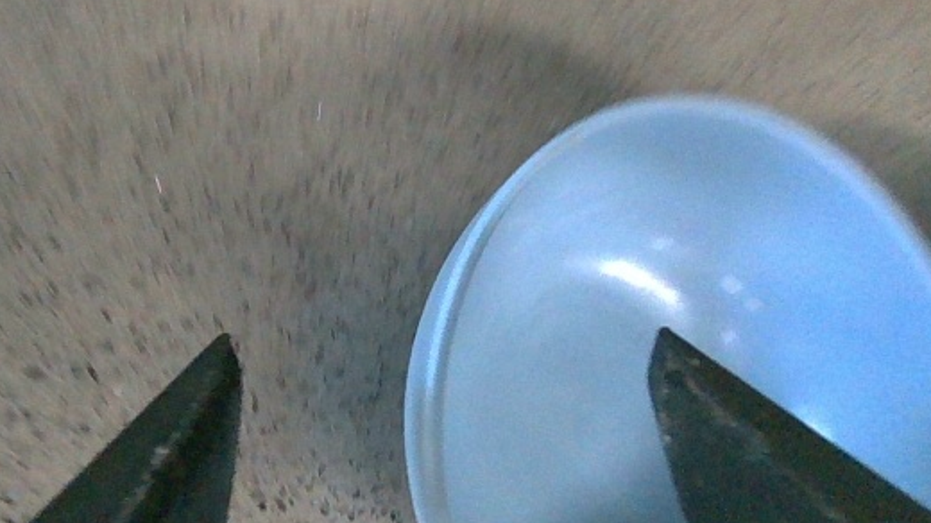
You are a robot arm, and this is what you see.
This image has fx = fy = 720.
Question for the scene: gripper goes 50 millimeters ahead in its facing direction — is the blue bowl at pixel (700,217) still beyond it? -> Yes
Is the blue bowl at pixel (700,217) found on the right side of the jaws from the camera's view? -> Yes
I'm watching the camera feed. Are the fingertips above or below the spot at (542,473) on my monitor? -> Above
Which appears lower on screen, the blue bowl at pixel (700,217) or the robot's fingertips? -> The robot's fingertips
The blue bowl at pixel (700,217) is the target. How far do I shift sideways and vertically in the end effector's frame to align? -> 82 millimeters to the right; 30 millimeters down
